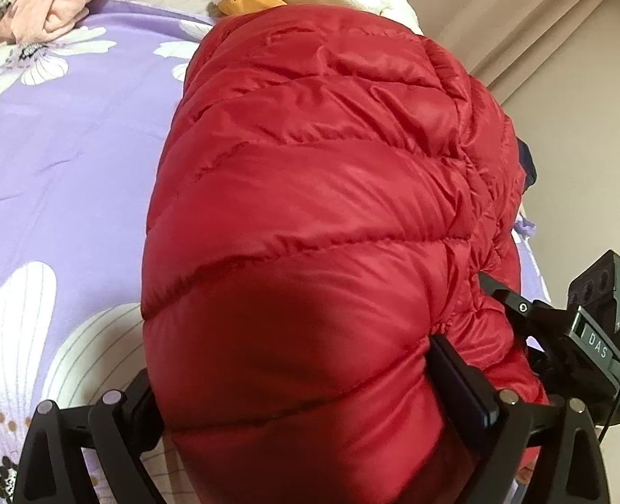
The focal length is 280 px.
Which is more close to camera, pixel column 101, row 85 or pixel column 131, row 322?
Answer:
pixel column 131, row 322
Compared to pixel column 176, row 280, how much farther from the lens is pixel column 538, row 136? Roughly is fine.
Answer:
82 centimeters
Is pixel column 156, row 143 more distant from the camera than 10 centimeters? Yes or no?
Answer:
yes
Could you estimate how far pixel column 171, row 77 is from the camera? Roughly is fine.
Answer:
25 centimeters
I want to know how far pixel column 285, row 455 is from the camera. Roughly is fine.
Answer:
6 centimeters
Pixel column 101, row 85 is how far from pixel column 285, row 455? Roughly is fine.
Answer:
34 centimeters
